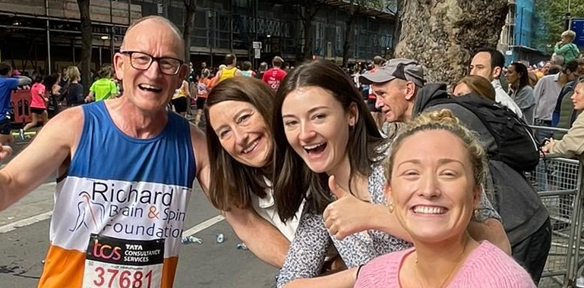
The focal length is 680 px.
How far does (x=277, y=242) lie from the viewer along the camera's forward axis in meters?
2.67

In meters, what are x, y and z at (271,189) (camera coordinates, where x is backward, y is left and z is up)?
(-2.70, 0.08, -0.18)

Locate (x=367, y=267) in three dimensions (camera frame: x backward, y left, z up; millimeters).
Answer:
(-1978, -222, -361)

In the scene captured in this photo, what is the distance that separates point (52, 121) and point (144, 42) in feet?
1.51

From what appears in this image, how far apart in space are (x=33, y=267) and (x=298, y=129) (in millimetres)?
4518

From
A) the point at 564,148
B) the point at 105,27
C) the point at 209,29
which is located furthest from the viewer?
the point at 209,29

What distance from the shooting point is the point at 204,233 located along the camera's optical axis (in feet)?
24.5

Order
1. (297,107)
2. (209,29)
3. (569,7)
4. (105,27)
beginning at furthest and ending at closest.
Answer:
(569,7) → (209,29) → (105,27) → (297,107)

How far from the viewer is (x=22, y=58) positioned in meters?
27.0

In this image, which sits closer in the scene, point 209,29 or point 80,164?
point 80,164

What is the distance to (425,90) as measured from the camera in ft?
13.4

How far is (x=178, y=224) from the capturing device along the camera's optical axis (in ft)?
8.53

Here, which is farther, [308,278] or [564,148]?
[564,148]

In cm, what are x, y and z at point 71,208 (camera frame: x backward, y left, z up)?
(-245, 81, -24)

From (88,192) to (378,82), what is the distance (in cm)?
236

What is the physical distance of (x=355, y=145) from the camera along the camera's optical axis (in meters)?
2.38

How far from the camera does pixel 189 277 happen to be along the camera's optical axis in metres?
5.93

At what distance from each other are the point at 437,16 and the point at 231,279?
2.88m

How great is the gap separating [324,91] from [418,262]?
714 mm

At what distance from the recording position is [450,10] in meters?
5.69

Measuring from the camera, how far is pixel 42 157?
2413 mm

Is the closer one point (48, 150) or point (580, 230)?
point (48, 150)

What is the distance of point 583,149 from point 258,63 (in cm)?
3444
